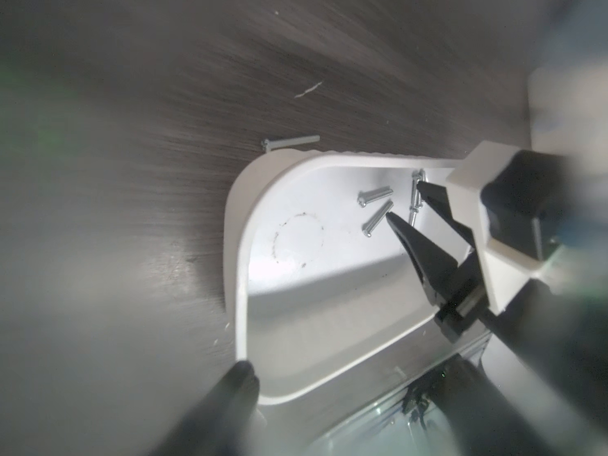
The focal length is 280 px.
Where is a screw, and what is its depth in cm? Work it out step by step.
Location: (368, 226)
Edge pixels: (364, 234), (389, 200)
Apparent size = √((389 − 364)² + (234 − 200)²) = 42 px
Real size ≈ 4.1 cm
Distance = focal length × real size / apparent size = 280 × 4.1 / 42 = 27.3 cm
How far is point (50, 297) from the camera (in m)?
0.14
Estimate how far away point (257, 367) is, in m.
0.19
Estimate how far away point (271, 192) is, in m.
0.12
